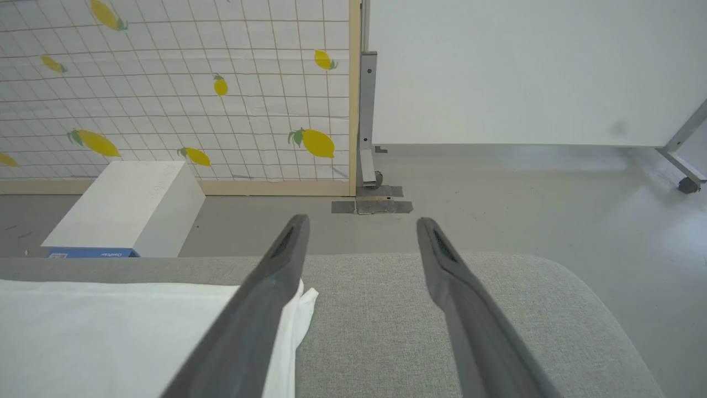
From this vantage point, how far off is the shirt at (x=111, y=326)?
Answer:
24 cm
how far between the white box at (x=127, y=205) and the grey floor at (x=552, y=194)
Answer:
122 cm
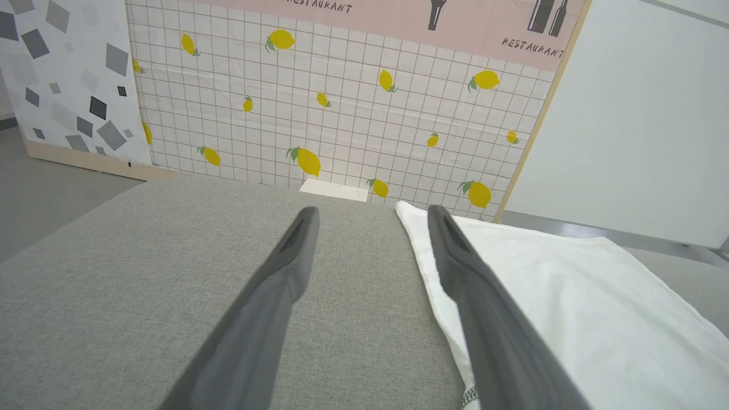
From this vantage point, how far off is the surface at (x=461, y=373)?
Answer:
22 cm
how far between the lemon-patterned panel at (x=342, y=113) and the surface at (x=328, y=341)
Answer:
74 cm
